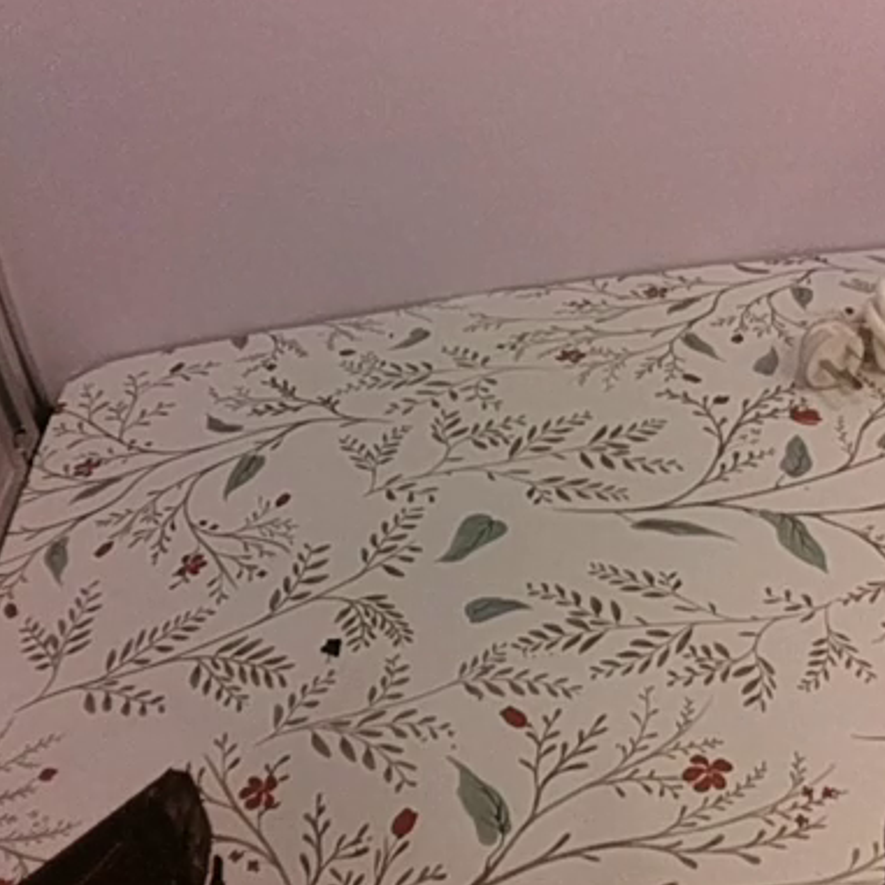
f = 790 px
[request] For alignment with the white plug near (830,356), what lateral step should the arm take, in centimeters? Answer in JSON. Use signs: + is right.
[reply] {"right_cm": 14.2}
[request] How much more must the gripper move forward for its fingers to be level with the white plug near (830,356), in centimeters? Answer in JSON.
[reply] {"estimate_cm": 29.8}
